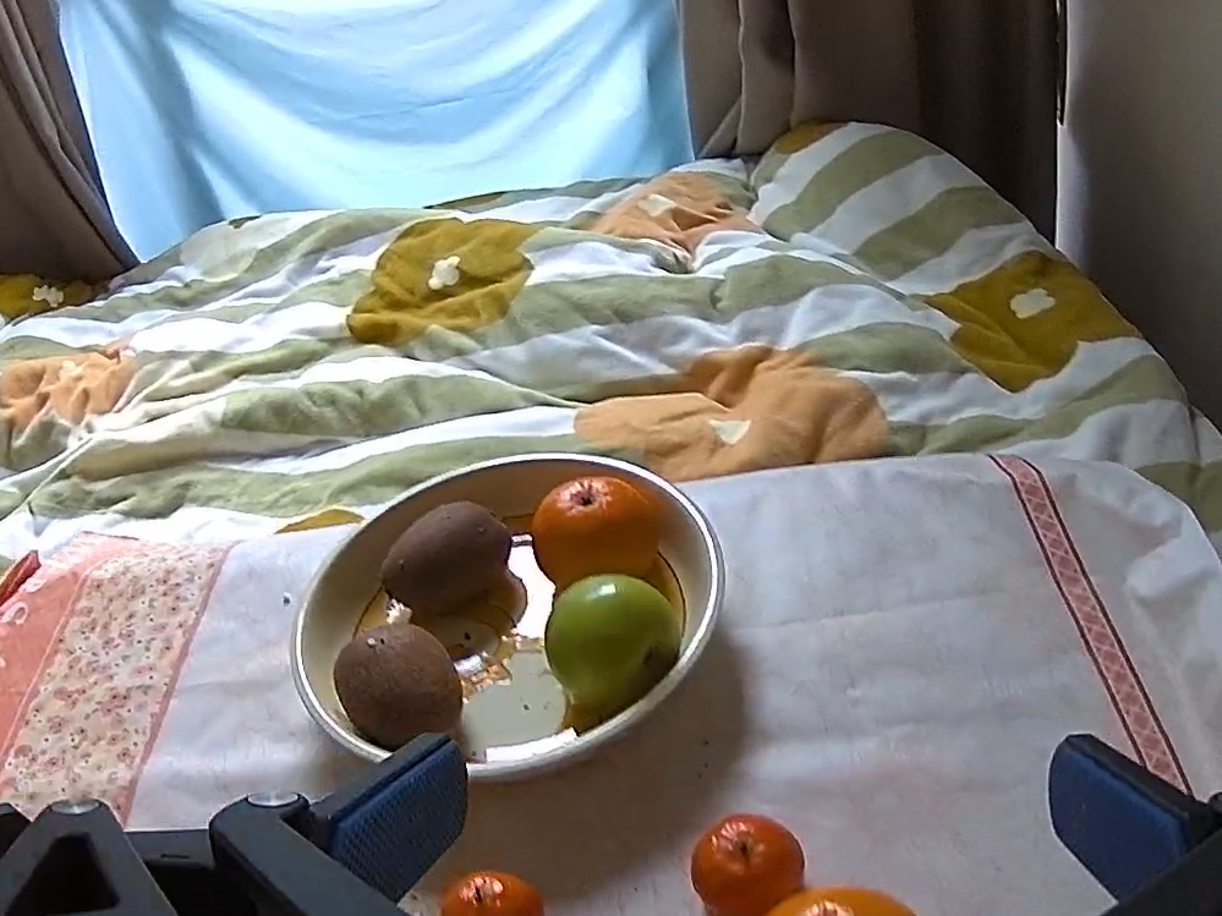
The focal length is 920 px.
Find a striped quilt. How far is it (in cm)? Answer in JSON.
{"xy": [836, 296], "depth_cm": 92.6}
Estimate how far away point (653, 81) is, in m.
1.44
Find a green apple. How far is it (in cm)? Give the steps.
Pixel: (612, 627)
Edges: (554, 673), (668, 601)
Apparent size = sqrt((668 - 554)**2 + (673 - 601)**2) = 135 px
True size ~ 5.3 cm
Depth = focal length * true size / apparent size = 920 * 5.3 / 135 = 36.1 cm
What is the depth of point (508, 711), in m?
0.37
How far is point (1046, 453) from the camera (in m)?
0.73
